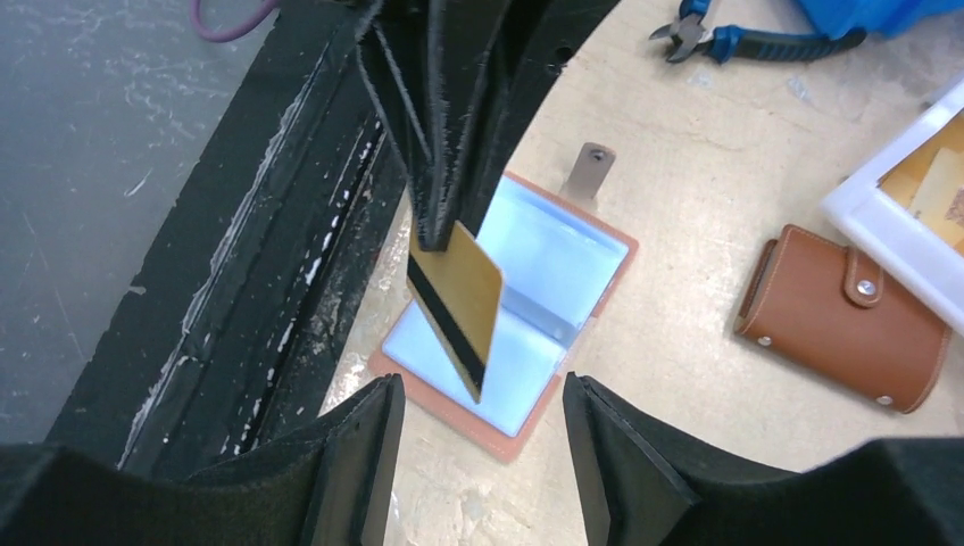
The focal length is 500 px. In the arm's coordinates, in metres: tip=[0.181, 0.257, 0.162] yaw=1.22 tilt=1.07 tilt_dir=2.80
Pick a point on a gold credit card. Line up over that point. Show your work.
Gold credit card: at (457, 298)
Where the gripper would land: (490, 424)
Error right in the image: about -0.009 m
Error up in the image: about 0.037 m
Image right, in the arm's axes = (cos(yaw), sin(yaw)) = (cos(1.22), sin(1.22)) = (0.344, 0.939)
Image up, in the arm's axes = (-sin(yaw), cos(yaw)) = (-0.939, 0.344)
Move = error right * image right + error up * image up = -0.009 * (0.344, 0.939) + 0.037 * (-0.939, 0.344) = (-0.038, 0.004) m
Target = tip + move = (0.181, 0.257) + (-0.038, 0.004) = (0.143, 0.261) m
Length of the move = sqrt((-0.038)^2 + 0.004^2) = 0.038 m
Lined up already (within 0.02 m)? 0.038 >= 0.02, so no
